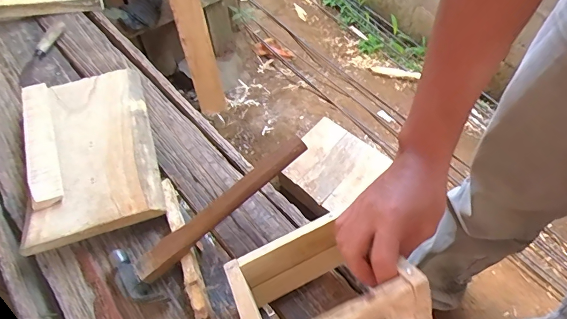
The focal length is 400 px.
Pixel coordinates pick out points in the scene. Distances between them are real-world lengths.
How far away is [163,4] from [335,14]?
87.0 cm

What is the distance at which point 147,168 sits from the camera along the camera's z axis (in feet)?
1.838

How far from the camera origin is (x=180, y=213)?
529 mm

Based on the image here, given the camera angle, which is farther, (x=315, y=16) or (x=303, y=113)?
(x=315, y=16)

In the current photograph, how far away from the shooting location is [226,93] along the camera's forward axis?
1529 mm

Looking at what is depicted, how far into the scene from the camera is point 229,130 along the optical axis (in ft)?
4.600

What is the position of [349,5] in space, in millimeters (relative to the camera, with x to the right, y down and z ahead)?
(311, -729, 1916)

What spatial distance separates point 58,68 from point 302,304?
646 mm

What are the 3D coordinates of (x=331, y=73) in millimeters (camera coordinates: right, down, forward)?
(197, -355, 1672)

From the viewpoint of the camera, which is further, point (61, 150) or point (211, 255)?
point (61, 150)

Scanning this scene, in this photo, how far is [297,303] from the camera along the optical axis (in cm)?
46.3

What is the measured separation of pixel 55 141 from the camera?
0.593 m

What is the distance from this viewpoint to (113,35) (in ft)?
2.851

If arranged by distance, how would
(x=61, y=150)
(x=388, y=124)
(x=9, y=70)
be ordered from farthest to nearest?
(x=388, y=124) > (x=9, y=70) > (x=61, y=150)

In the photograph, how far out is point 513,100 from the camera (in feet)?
1.709

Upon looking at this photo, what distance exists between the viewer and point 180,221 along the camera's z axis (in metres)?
0.518

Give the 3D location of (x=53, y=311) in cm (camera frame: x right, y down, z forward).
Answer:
(-27.6, 18.2, 48.0)

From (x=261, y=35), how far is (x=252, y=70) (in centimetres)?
20.9

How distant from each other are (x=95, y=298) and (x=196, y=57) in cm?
102.8

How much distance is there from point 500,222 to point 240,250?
15.58 inches

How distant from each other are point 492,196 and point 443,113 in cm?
27.1

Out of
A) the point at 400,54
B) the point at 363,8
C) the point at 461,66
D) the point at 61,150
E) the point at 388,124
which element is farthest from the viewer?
the point at 363,8

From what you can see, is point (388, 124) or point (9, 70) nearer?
point (9, 70)
